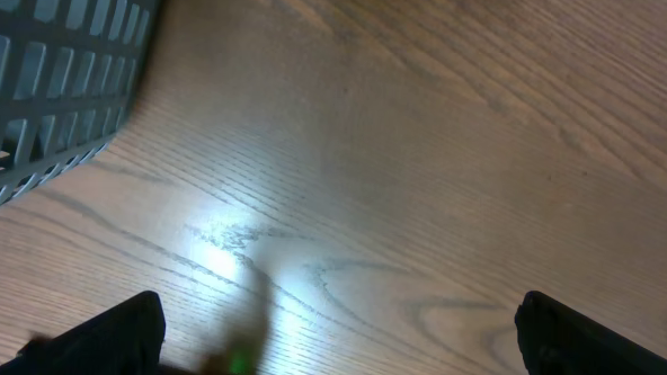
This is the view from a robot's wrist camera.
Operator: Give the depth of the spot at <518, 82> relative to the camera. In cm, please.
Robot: about 34.3 centimetres
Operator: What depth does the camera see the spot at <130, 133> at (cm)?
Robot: about 33.3 centimetres
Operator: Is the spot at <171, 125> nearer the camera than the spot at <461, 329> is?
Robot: yep
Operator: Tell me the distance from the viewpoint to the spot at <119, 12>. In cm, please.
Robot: about 22.4 centimetres
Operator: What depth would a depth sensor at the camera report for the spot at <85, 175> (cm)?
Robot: about 33.9 centimetres
